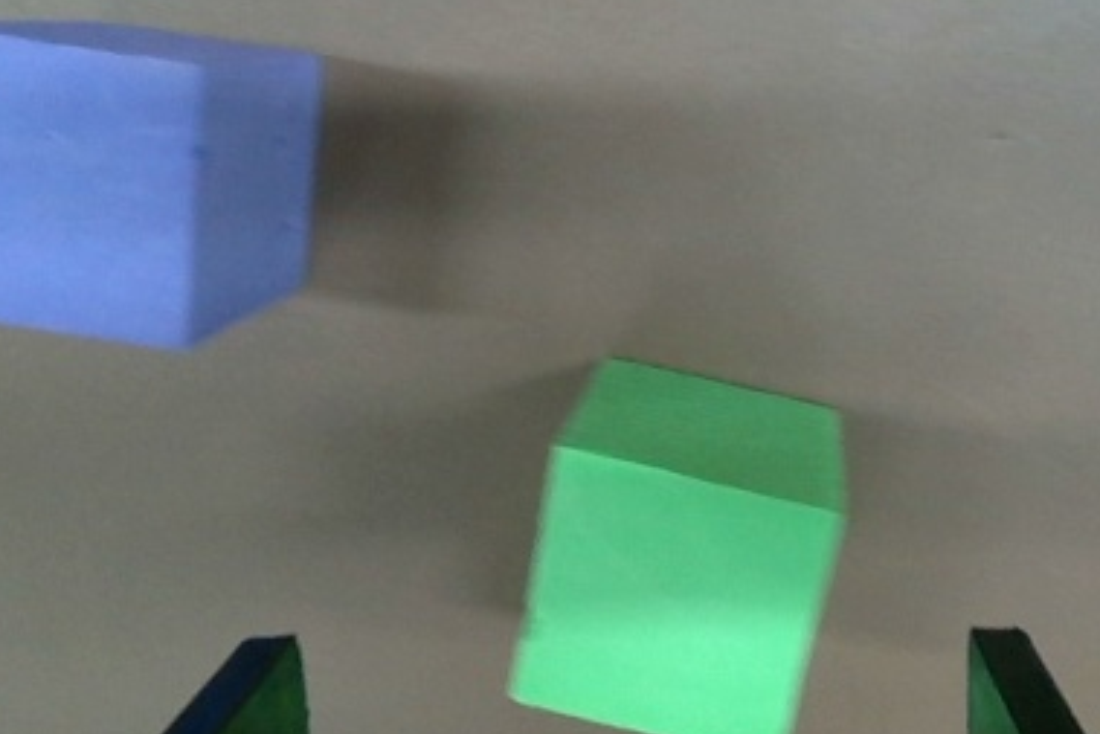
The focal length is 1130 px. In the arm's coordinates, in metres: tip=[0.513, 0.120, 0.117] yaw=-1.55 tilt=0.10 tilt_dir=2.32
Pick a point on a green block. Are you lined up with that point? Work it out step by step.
Green block: pixel (677, 555)
Spot straight below the gripper: (674, 506)
Gap right in the image ≈ 0.000 m
Gap up in the image ≈ -0.010 m
Image right, in the arm's axes = (cos(yaw), sin(yaw)) = (cos(-1.55), sin(-1.55)) = (0.021, -1.000)
Image up, in the arm's axes = (-sin(yaw), cos(yaw)) = (1.000, 0.021)
Move = gap right × image right + gap up × image up = 0.000 × (0.021, -1.000) + (-0.010) × (1.000, 0.021) = (-0.010, 0.000) m
New position = tip + move = (0.513, 0.120) + (-0.010, 0.000) = (0.503, 0.120) m
Length of the move = √((-0.010)² + 0.000²) = 0.010 m
Lined up (within 0.02 m)? 0.010 < 0.02, so yes
